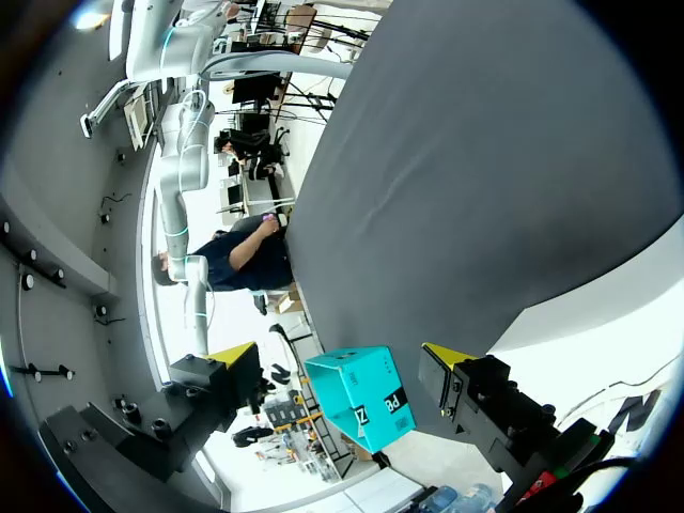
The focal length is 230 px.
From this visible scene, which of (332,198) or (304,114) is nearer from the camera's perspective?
(332,198)

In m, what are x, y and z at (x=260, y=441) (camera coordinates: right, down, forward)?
(-1.174, 2.652, 2.383)

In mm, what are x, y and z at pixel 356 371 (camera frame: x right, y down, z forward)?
(41, 277, 522)

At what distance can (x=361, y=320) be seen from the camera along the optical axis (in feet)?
2.238

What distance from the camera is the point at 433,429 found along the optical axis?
1.464 feet

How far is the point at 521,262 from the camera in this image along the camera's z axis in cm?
24.6

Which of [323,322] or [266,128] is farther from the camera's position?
[266,128]

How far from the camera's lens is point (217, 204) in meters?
3.504

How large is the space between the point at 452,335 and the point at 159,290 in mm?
3752

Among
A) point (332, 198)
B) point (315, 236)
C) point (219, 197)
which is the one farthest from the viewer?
point (219, 197)

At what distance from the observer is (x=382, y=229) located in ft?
1.694

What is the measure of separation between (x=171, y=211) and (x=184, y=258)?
0.726ft

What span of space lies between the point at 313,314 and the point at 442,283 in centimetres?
81.6

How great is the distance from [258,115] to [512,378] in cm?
535.0

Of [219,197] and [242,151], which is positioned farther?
[219,197]

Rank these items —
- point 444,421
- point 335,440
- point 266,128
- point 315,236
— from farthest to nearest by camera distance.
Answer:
point 266,128 > point 335,440 > point 315,236 > point 444,421

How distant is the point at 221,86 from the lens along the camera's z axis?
2926 mm

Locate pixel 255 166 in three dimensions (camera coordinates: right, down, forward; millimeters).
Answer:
(-1342, -1528, 3203)

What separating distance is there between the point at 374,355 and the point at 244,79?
1338mm

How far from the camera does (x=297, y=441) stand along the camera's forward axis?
2527 mm

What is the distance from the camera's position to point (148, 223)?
103.22 inches

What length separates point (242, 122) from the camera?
3.715m

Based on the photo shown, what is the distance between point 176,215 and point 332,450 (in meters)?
3.979
